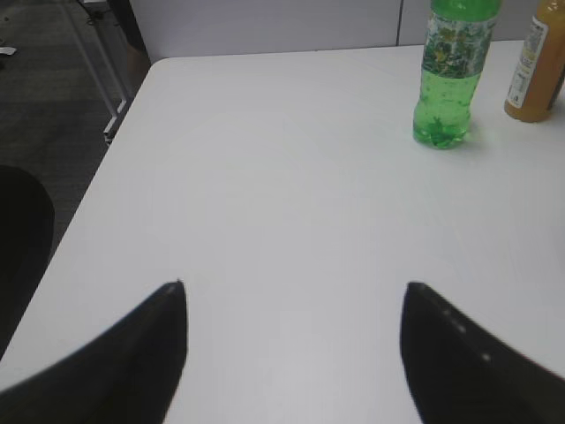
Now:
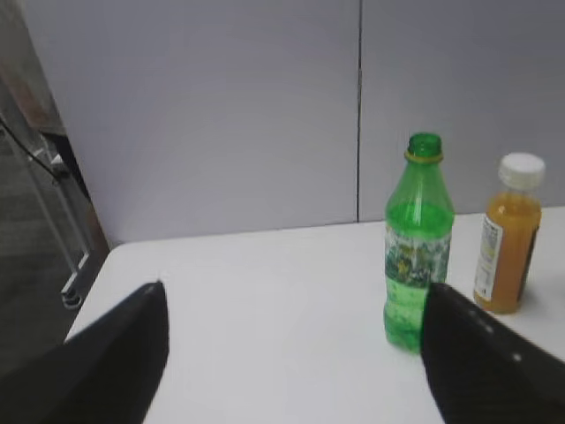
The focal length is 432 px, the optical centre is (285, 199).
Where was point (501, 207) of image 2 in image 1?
[553, 4]
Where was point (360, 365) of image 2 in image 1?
[387, 155]
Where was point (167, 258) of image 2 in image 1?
[208, 66]
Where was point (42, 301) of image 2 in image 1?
[87, 143]
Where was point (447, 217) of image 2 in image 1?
[492, 4]
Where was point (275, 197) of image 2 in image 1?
[316, 13]
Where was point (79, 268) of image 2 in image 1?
[118, 113]
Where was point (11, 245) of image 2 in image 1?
[52, 91]
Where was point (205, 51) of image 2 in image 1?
out of view
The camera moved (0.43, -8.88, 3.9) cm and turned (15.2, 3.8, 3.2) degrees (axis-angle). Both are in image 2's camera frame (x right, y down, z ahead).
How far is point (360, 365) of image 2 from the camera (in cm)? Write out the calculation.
Match in image 1: (387, 155)
Lens distortion: small
Corrected for the turn = (387, 155) rotated by (-15.2, -3.8, -3.2) degrees = (358, 265)
Parallax in y = 265 - 365 = -100 px
Pixels from centre = 265 - 199 = 66 px
Depth = (focal length · move down - pixels from centre · move ahead) / parallax = (432 · (-8.88) - 66 · 3.9) / (-100) = (-3836.16 - 257.4) / (-100) = -4093.56 / (-100) = 40.9 cm
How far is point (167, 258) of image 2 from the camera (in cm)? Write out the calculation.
Match in image 1: (208, 66)
Lens distortion: small
Corrected for the turn = (208, 66) rotated by (-15.2, -3.8, -3.2) degrees = (178, 189)
Parallax in y = 189 - 258 = -69 px
Pixels from centre = 189 - 199 = -10 px
Depth = (focal length · move down - pixels from centre · move ahead) / parallax = (432 · (-8.88) - (-10) · 3.9) / (-69) = (-3836.16 - (-39)) / (-69) = -3797.16 / (-69) = 55.0 cm
